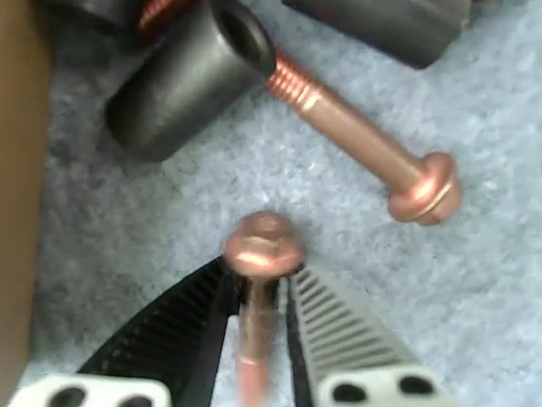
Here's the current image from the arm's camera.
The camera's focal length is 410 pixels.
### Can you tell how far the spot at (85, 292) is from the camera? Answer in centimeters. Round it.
12 centimeters

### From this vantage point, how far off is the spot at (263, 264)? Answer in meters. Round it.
0.10 meters

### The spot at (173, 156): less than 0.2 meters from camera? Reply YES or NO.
YES

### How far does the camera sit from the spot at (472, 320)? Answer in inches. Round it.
6 inches

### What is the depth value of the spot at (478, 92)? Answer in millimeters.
105 millimeters

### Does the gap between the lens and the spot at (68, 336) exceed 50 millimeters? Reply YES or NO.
YES

